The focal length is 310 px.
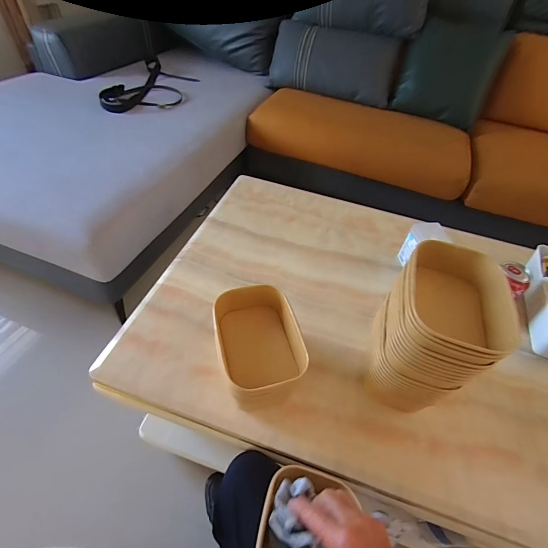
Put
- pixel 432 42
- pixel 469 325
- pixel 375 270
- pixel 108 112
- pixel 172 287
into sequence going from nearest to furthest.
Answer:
pixel 469 325 → pixel 172 287 → pixel 375 270 → pixel 108 112 → pixel 432 42

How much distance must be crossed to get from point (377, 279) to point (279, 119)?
954 mm

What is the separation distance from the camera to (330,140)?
139.9 centimetres

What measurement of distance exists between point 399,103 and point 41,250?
1.557 m

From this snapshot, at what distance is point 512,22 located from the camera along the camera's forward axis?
144.3cm

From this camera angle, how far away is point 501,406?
517 mm

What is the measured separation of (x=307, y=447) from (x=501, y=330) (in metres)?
0.306

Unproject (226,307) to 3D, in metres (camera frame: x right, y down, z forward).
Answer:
(-0.077, 0.053, 0.498)

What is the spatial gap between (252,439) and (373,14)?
155.7 cm

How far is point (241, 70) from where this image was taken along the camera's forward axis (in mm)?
1563

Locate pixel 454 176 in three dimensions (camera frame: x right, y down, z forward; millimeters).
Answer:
(722, -389, 1234)

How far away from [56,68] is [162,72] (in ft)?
1.410

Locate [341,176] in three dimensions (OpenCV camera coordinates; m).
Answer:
(0.328, -0.471, 1.494)

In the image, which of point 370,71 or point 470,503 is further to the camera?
point 370,71

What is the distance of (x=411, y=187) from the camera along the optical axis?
1.344 metres

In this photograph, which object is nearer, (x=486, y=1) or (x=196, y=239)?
(x=196, y=239)

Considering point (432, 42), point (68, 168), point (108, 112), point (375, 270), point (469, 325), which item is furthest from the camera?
point (432, 42)

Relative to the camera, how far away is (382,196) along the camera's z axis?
4.960ft

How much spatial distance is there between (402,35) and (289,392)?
148.5cm

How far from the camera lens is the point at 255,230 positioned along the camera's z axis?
0.760 meters

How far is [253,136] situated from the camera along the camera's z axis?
1322mm

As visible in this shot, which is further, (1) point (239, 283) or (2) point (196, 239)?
(2) point (196, 239)

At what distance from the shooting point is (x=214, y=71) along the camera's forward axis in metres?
1.514
